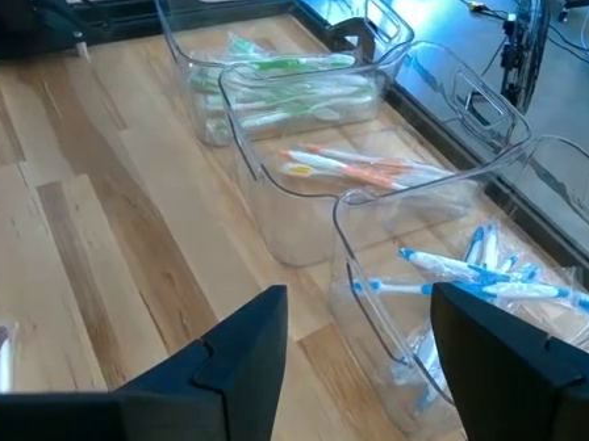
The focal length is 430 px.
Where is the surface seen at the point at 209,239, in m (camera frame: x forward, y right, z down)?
(0.389, -0.075, 0.017)

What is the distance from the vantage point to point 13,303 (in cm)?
33.7

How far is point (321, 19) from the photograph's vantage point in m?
0.628

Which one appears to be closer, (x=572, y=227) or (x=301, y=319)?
(x=301, y=319)

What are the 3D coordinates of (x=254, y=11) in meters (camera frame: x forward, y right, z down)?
(0.643, -0.058, -0.313)

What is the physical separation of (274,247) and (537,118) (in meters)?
2.067

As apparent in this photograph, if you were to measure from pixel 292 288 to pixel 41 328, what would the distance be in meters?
0.190

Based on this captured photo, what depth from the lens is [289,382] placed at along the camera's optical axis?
30.7cm

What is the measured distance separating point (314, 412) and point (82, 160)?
1.077ft

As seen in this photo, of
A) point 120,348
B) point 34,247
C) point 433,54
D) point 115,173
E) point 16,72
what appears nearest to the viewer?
point 120,348

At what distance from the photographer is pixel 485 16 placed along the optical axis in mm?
2707

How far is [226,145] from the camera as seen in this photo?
0.468m

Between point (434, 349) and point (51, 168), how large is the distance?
0.385 metres

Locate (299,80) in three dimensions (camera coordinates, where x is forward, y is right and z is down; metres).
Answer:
(0.499, 0.007, -0.163)

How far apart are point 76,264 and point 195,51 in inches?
13.36

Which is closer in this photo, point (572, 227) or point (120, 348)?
point (120, 348)

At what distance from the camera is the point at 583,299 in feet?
1.087

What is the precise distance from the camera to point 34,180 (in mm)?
415

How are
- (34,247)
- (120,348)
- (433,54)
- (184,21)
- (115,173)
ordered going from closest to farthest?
1. (120,348)
2. (34,247)
3. (115,173)
4. (433,54)
5. (184,21)

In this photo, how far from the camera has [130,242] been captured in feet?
1.248

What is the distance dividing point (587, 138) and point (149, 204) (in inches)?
85.91

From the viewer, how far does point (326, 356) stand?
322mm
